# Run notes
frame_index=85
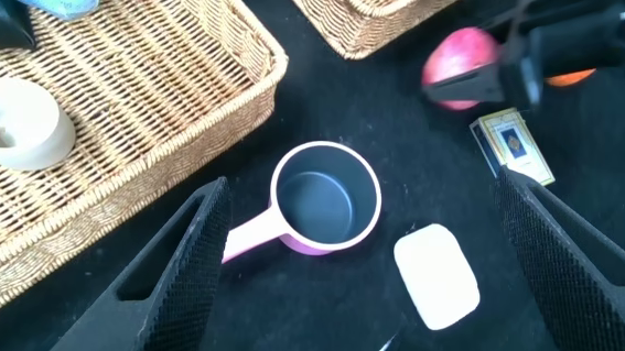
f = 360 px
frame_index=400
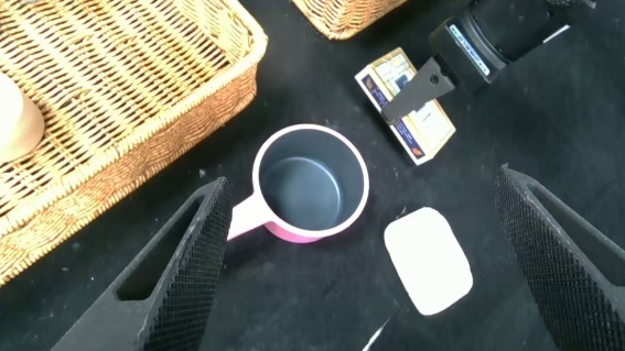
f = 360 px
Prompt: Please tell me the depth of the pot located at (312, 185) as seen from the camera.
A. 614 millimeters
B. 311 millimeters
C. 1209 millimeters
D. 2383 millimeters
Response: B

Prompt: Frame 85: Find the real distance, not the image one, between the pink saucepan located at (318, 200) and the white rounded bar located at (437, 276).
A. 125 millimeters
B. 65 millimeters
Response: A

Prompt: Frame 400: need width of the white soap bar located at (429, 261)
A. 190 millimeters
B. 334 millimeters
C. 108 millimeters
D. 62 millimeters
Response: D

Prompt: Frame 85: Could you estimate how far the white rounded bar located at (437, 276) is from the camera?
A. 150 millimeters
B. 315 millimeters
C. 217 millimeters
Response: B

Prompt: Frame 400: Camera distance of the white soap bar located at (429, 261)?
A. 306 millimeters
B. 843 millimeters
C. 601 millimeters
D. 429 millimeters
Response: A

